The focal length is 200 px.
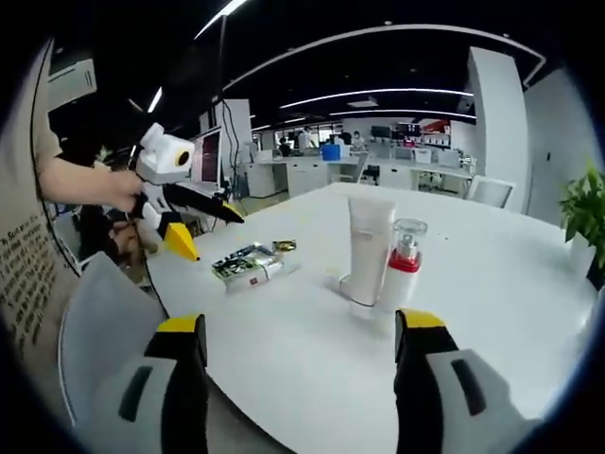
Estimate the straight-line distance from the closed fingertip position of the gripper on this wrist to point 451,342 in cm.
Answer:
9.0

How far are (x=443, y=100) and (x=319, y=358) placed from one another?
626.3 centimetres

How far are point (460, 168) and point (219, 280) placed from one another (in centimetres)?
335.1

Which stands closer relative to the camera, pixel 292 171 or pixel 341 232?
pixel 341 232

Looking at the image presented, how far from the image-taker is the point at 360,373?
19.4 cm

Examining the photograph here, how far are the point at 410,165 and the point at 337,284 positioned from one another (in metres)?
2.444

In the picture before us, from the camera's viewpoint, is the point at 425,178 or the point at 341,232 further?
the point at 425,178

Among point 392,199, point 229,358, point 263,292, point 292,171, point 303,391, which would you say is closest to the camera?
point 303,391

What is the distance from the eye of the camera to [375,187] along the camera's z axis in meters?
1.104

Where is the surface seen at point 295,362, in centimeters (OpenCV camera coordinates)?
(-0.6, 18.1, 22.1)

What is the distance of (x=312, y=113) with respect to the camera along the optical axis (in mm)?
5249

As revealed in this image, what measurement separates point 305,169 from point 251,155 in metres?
1.556

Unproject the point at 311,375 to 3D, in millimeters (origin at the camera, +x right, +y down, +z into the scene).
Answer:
(14, 188, 200)

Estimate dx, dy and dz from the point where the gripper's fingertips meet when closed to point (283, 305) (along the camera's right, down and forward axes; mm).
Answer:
(-41, 83, 202)

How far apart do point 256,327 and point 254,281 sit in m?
0.113

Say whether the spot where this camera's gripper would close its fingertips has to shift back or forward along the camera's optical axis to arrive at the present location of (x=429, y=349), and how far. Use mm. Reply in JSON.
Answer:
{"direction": "back", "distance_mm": 70}

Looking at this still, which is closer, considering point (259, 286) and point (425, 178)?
point (259, 286)

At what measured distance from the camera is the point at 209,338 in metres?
0.260

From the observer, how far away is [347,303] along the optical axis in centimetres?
32.0

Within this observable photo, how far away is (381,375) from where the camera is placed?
182mm

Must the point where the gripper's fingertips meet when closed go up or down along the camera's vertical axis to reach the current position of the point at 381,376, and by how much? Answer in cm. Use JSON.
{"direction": "down", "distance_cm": 13.2}

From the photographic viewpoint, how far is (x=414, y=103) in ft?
13.564

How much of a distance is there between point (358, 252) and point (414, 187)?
2891 millimetres

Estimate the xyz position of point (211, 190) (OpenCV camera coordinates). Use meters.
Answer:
(-0.347, -0.143, 0.716)

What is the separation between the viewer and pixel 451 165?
2215mm

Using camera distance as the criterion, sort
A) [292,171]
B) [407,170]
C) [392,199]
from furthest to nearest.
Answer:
[292,171]
[407,170]
[392,199]

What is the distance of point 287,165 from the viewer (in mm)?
3194
